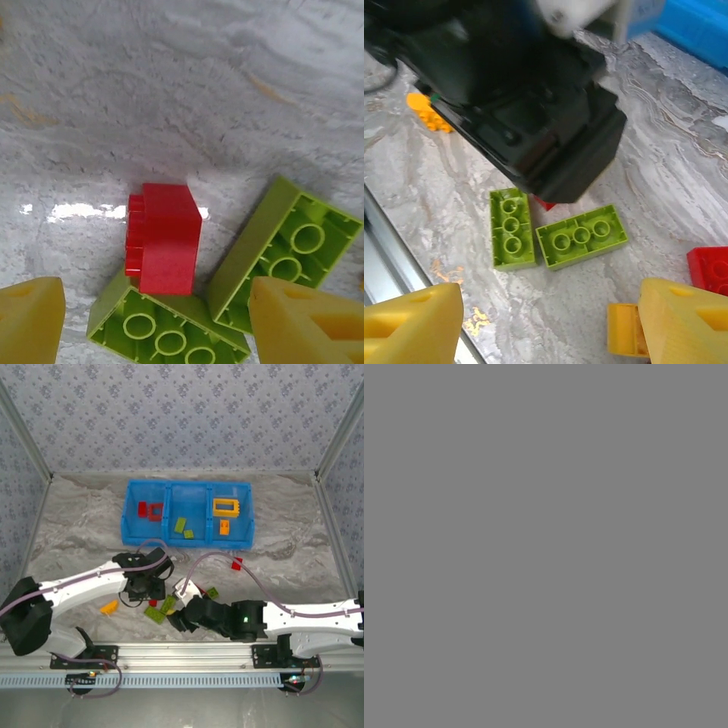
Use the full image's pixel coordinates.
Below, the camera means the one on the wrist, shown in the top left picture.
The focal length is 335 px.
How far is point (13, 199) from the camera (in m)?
0.137
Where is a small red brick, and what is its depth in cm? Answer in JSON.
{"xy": [163, 236], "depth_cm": 11.1}
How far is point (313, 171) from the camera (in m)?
0.142
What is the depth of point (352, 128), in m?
0.138
